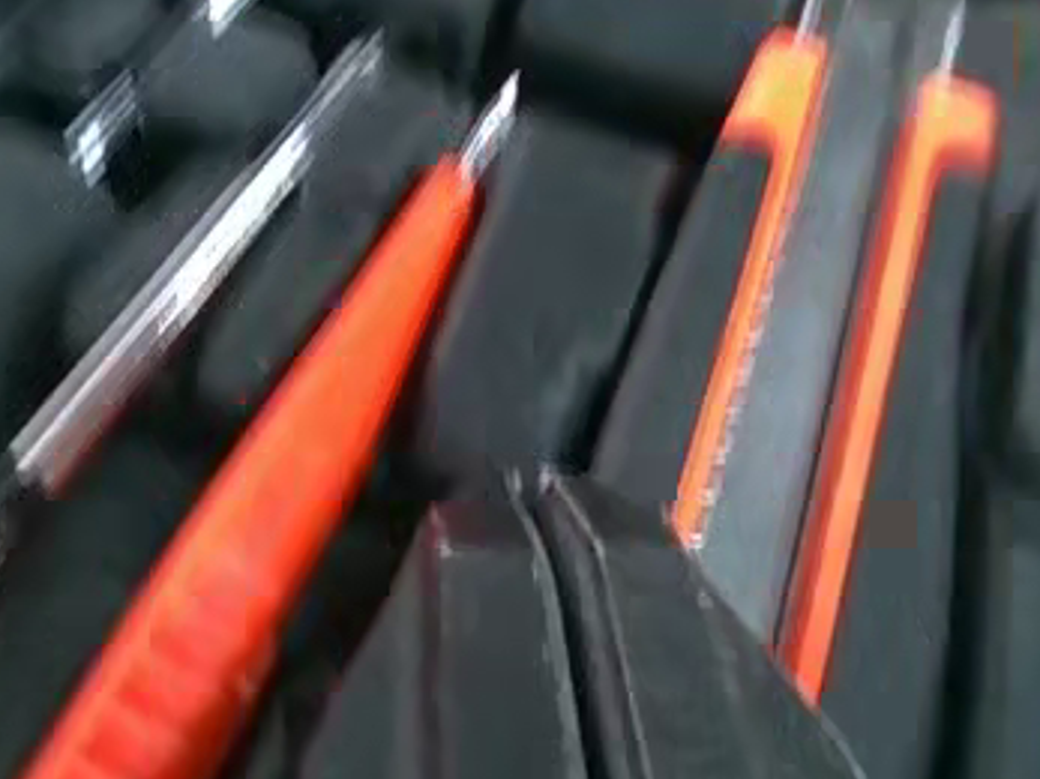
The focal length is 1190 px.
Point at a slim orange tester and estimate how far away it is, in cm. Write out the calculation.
Pixel: (202, 726)
Opposite edges: (139, 593), (264, 671)
Size in pixels = sqrt((264 - 139)^2 + (671 - 593)^2) = 147 px
Actual size ≈ 1.1 cm
Depth = focal length * actual size / size in pixels = 1190 * 1.1 / 147 = 8.9 cm
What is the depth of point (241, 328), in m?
0.121
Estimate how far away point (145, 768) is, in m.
0.083
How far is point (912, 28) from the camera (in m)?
0.131
